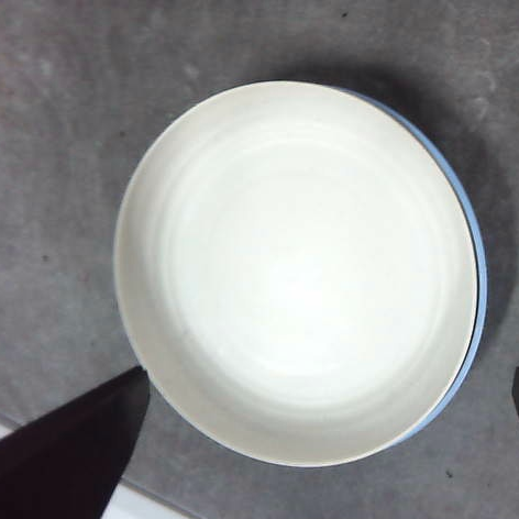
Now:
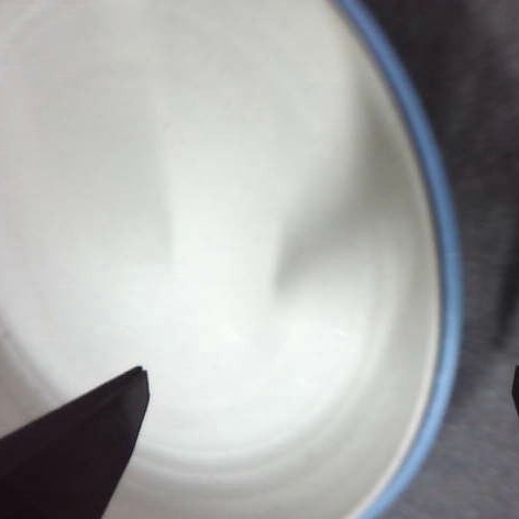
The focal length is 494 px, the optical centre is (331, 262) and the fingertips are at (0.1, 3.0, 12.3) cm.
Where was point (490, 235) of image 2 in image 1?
[499, 263]
